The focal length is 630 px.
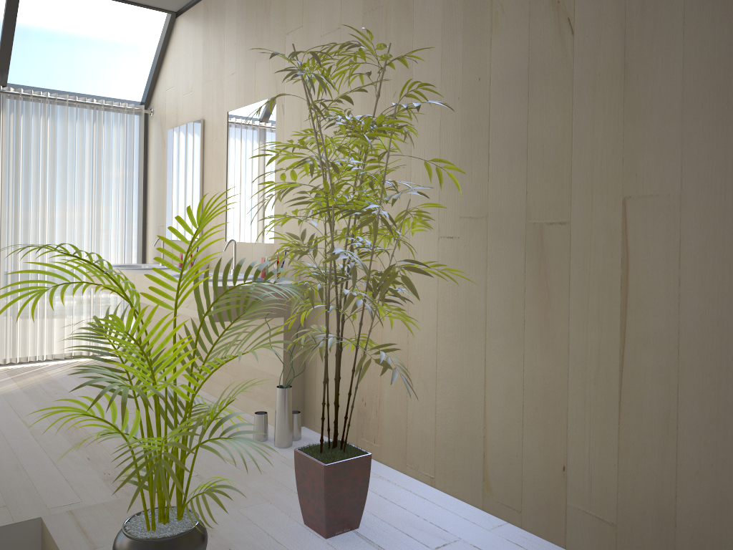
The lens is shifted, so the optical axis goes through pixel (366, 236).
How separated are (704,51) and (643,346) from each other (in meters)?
0.87

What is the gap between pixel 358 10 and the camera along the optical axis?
3073 millimetres

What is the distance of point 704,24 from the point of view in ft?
5.84

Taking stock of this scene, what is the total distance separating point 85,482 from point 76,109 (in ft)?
11.0

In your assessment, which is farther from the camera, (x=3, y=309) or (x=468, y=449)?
(x=468, y=449)

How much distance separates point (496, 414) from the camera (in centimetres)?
236

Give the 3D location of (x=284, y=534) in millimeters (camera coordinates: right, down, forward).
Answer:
(-283, 1026, 2185)

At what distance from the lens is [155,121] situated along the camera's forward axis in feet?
17.5

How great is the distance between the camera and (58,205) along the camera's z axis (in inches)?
196

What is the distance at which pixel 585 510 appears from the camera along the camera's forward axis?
2061 millimetres

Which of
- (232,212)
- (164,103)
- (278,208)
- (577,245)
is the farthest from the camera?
(164,103)

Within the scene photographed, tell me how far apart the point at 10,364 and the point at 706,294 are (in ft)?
16.0

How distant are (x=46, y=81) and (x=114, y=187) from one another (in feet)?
34.5

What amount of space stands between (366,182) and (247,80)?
211 centimetres

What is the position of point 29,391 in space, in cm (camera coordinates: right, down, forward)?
(-217, 99, 407)

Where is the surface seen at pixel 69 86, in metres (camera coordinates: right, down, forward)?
(-6.66, -3.37, 14.19)

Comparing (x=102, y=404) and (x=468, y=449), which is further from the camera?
(x=102, y=404)

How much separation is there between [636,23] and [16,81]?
14.7m

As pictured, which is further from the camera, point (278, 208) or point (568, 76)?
point (278, 208)

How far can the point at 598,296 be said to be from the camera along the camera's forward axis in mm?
2034

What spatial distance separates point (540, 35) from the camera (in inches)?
87.6

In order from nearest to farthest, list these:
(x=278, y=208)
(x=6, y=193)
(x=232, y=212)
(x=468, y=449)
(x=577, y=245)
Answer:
1. (x=577, y=245)
2. (x=468, y=449)
3. (x=278, y=208)
4. (x=232, y=212)
5. (x=6, y=193)

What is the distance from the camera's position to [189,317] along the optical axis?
14.3 ft
